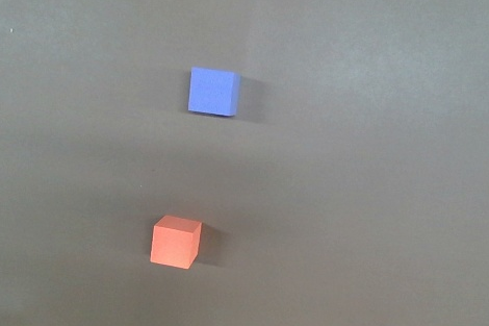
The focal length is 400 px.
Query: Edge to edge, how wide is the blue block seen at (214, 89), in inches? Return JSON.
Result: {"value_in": 2.7}
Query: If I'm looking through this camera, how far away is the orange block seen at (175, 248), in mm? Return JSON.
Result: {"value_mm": 614}
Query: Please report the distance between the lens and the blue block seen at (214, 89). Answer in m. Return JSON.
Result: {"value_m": 0.562}
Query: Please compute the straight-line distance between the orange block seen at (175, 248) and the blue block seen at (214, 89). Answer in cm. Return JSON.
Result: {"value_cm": 24.4}
